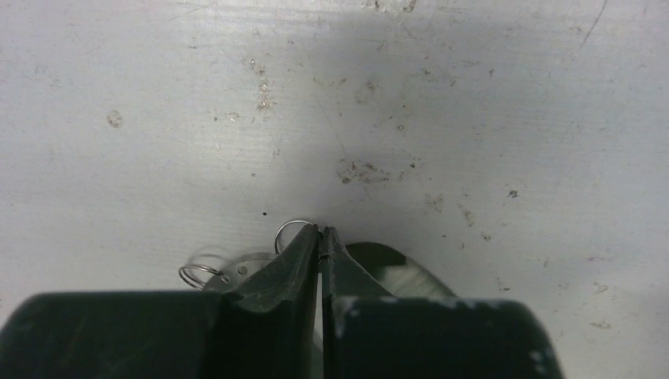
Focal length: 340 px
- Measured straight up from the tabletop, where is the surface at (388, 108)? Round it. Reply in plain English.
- Its height is 0 inches.
